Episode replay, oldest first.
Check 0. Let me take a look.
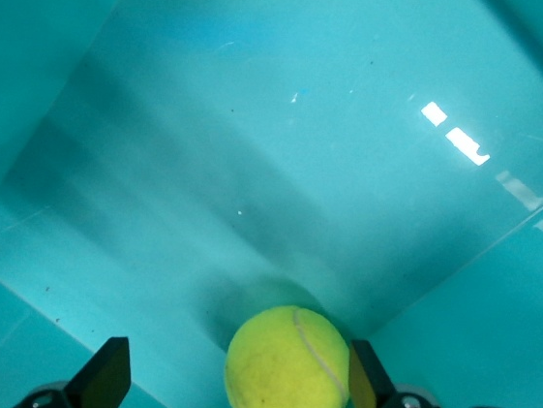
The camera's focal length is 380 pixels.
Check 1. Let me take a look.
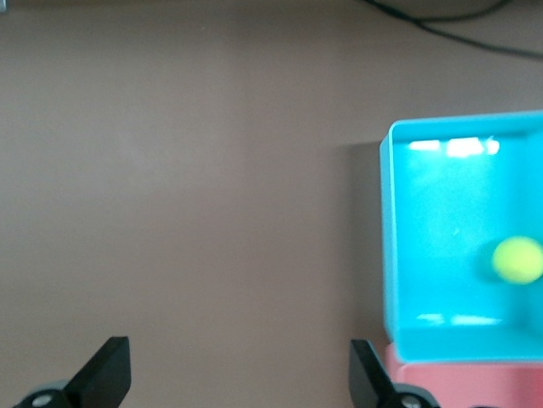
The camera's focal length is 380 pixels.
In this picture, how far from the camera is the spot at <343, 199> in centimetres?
58.2 cm
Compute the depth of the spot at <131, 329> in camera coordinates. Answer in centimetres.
60.8 cm
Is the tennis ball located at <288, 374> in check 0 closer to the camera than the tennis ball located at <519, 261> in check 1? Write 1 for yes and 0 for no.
1
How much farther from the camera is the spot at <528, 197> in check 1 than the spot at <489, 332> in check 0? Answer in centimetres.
40.2 cm
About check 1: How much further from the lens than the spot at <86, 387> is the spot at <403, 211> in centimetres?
46.5 cm
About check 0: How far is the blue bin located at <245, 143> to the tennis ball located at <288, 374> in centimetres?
11.1 cm
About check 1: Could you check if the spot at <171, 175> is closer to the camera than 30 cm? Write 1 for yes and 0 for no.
0
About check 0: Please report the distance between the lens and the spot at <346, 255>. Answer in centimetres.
19.9 cm
